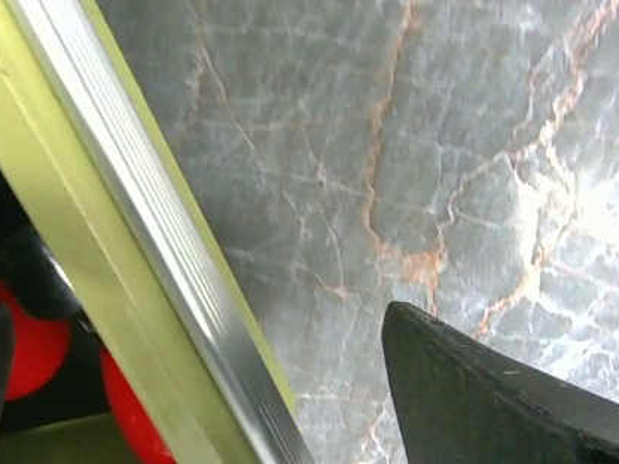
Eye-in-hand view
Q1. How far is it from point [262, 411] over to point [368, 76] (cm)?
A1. 8.3cm.

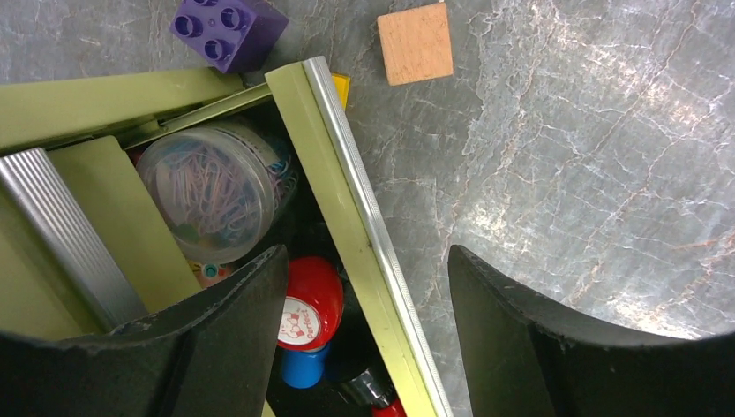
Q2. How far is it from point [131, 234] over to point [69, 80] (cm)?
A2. 5.5cm.

